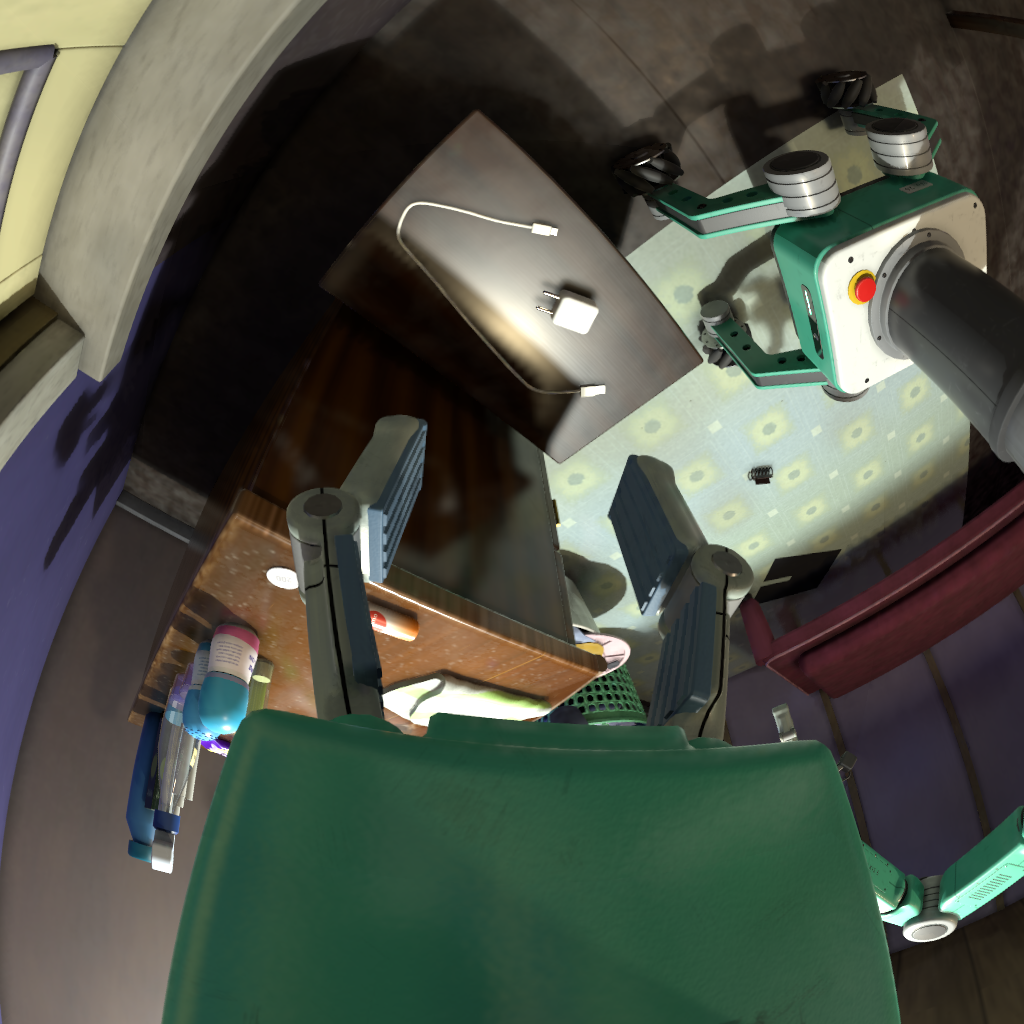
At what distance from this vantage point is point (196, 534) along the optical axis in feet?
2.467

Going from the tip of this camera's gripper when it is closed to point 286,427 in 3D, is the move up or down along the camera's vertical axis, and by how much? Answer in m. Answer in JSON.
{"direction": "up", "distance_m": 0.061}

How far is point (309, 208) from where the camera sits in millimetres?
646

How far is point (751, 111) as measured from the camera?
0.536 metres

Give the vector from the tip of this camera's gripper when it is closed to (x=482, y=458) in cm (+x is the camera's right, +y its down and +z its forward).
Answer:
(-3.8, -5.7, 43.0)

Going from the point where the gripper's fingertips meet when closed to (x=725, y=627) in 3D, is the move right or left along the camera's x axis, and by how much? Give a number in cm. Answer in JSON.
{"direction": "right", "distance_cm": 3.7}

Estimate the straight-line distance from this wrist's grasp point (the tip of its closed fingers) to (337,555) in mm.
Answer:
60

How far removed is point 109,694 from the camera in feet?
2.629

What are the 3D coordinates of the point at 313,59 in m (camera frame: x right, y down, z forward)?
(-0.248, -0.566, 0.361)

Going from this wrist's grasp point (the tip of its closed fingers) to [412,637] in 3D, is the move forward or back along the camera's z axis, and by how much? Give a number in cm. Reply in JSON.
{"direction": "forward", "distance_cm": 21.7}

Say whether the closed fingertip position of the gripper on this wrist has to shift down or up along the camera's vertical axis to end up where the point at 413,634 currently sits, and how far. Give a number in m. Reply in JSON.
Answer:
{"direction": "down", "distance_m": 0.099}

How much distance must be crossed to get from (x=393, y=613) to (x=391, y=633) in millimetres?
15

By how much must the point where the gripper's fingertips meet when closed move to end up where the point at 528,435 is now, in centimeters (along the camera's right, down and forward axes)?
(1.8, -9.4, 48.6)

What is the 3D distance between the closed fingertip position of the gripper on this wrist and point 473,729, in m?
0.084

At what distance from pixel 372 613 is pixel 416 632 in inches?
1.54

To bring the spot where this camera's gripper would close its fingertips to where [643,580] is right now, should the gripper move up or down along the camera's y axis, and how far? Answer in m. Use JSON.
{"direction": "down", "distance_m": 0.023}

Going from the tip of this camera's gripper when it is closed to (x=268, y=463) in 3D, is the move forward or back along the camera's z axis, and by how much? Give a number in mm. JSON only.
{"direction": "forward", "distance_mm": 188}

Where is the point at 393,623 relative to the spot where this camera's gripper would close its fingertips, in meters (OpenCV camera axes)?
(-0.090, 0.088, 0.207)

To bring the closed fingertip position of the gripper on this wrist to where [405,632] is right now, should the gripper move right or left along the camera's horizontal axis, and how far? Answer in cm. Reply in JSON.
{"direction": "left", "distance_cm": 8.3}

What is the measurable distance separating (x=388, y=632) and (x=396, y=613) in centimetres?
1.6
